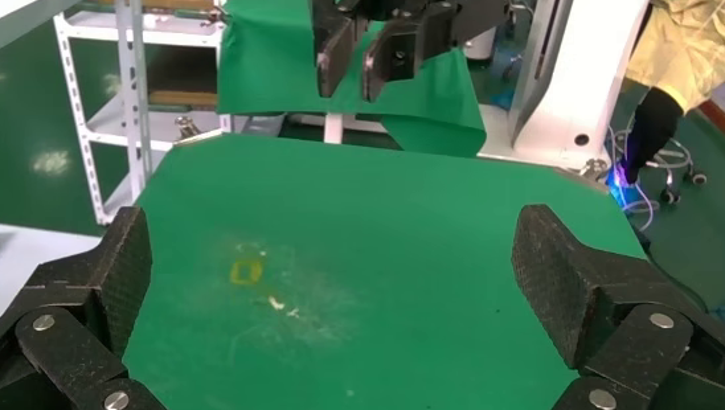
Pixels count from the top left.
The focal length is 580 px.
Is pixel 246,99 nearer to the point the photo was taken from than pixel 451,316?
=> No
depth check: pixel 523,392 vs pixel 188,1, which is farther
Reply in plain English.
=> Between pixel 523,392 and pixel 188,1, the greater distance from the camera belongs to pixel 188,1.
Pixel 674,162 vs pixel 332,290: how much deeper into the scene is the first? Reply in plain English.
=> Relative to pixel 332,290, pixel 674,162 is further back by 2.04 meters.
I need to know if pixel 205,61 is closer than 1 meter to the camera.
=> No
